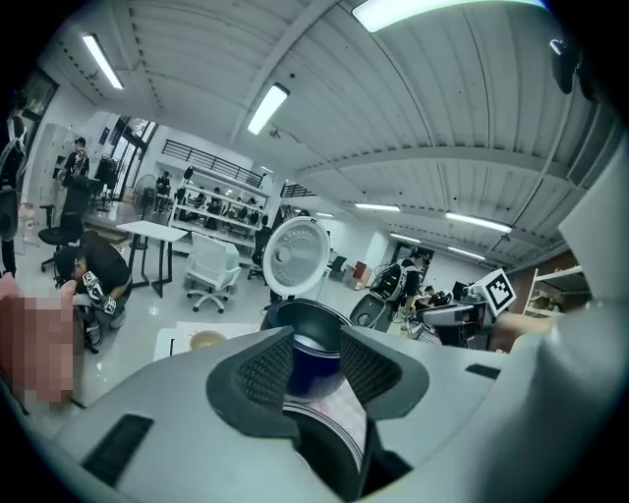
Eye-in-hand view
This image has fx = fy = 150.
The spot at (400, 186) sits 2.71 m from the camera.
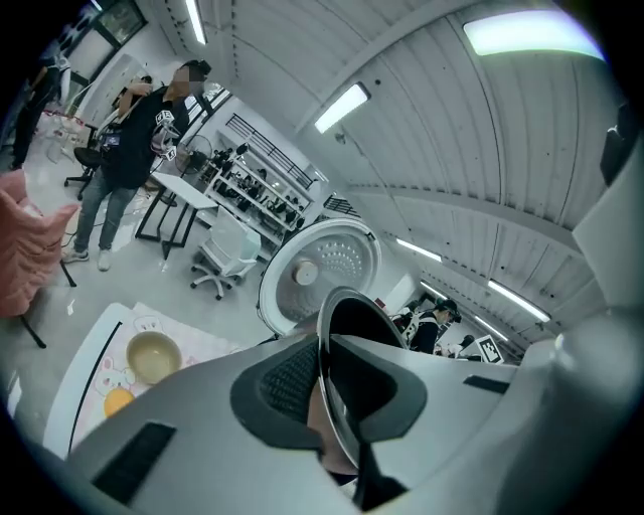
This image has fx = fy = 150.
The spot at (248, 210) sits 3.40 m from the camera.
